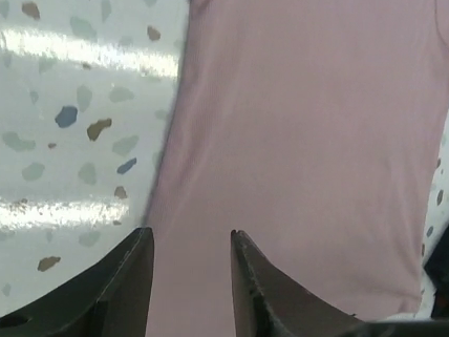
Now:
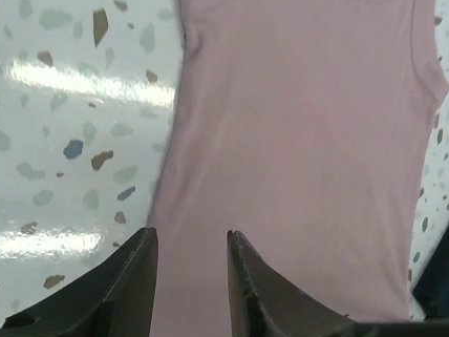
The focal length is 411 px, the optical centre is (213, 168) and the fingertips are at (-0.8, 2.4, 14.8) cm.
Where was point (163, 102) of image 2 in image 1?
[166, 63]
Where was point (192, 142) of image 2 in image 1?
[199, 109]
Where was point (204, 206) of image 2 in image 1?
[211, 178]
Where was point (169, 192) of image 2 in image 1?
[174, 164]
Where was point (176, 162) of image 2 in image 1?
[182, 131]
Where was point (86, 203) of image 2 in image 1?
[82, 177]
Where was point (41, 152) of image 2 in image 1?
[30, 120]
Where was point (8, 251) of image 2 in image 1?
out of view
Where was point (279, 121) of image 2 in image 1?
[293, 86]
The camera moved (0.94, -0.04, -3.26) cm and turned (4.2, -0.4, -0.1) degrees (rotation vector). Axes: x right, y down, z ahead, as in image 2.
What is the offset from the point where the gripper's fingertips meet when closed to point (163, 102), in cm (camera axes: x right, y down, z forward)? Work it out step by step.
Match in image 1: (166, 63)
Lens distortion: small
Corrected for the turn = (166, 63) rotated by (-4.2, 0.4, 0.1) degrees = (170, 95)
Disparity in x = 170 - 163 = 7 px, too small to triangulate
Estimated depth ~ 32.8 cm
Right of the camera = (x - centre x) * depth / focal length = (163 - 213) * 32.8 / 411 = -4.0 cm
Down from the camera = (y - centre y) * depth / focal length = (102 - 168) * 32.8 / 411 = -5.3 cm
From the fingertips = (right, down, depth) - fingertips = (-4.0, -5.3, 32.8) - (-0.8, 2.4, 14.8) = (-3.2, -7.7, 18.0) cm
Between the fingers? no
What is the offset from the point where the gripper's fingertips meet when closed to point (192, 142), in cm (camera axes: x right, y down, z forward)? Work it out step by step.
Match in image 1: (199, 109)
Lens distortion: small
Corrected for the turn = (199, 109) rotated by (-4.2, 0.4, 0.1) degrees = (202, 139)
Disparity in x = 202 - 192 = 10 px
Pixels from centre = 202 - 213 = -11 px
Depth = (focal length * move right - pixels from centre * move ahead) / disparity = (411 * 0.94 - (-11) * (-3.26)) / 10 = (386.34 - 35.86) / 10 = 350.48 / 10 = 35.0 cm
Right of the camera = (x - centre x) * depth / focal length = (192 - 213) * 35.0 / 411 = -1.8 cm
Down from the camera = (y - centre y) * depth / focal length = (142 - 168) * 35.0 / 411 = -2.2 cm
From the fingertips = (right, down, depth) - fingertips = (-1.8, -2.2, 35.0) - (-0.8, 2.4, 14.8) = (-1.0, -4.6, 20.2) cm
Between the fingers? no
